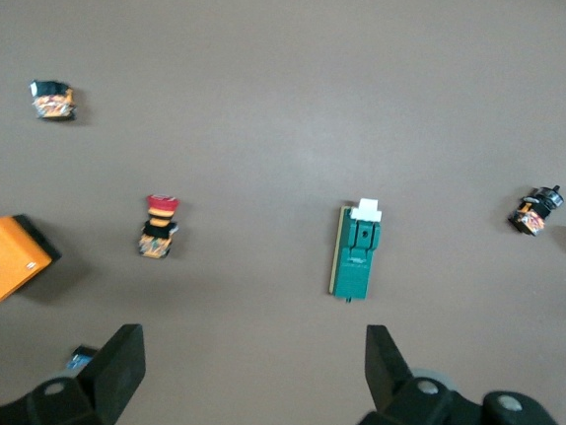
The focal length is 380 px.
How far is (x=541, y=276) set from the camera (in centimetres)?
57.0

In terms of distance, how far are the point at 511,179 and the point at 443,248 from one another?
0.143 metres

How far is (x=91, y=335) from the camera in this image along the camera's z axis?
49.6 centimetres

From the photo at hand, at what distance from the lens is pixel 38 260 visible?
430 mm

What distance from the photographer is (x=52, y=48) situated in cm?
45.7

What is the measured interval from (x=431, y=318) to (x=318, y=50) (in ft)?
1.342

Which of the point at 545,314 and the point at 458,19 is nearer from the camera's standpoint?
the point at 458,19

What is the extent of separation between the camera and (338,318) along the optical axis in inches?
21.13

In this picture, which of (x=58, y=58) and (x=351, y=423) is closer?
(x=58, y=58)

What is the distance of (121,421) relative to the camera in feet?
1.682

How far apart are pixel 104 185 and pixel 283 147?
23.3cm

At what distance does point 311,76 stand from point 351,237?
217mm

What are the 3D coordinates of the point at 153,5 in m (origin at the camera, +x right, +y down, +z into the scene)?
(-0.160, -0.256, 0.467)

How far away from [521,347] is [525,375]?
4.5 cm

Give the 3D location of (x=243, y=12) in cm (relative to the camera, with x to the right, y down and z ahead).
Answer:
(-5.1, -25.5, 48.1)

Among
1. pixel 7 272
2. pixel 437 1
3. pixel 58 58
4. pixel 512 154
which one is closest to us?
pixel 7 272

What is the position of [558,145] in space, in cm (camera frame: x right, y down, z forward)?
(40.7, -9.9, 55.4)

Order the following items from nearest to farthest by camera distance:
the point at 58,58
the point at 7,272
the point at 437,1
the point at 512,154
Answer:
the point at 7,272
the point at 58,58
the point at 437,1
the point at 512,154

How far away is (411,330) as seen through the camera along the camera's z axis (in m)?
0.552

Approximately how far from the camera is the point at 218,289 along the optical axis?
0.512 meters

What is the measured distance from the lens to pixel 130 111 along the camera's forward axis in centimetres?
47.6

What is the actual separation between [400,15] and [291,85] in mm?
178

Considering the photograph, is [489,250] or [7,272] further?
[489,250]
